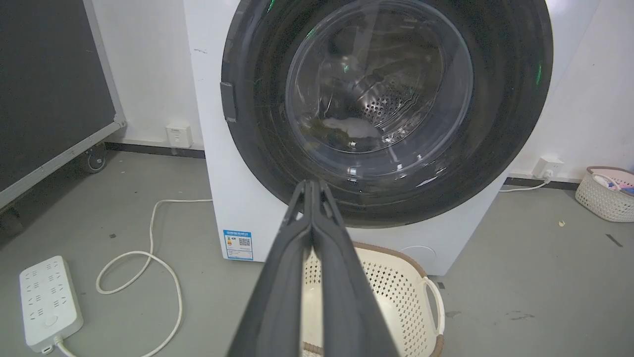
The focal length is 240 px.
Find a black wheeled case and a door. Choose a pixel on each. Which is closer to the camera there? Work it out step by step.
Black wheeled case: at (50, 98), depth ≈ 71.1 cm
Door: at (501, 98), depth ≈ 36.4 cm
Comparison: 36.4 < 71.1
Closer: door
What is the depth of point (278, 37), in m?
0.356
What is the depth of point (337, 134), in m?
0.479
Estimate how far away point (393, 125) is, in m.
0.465
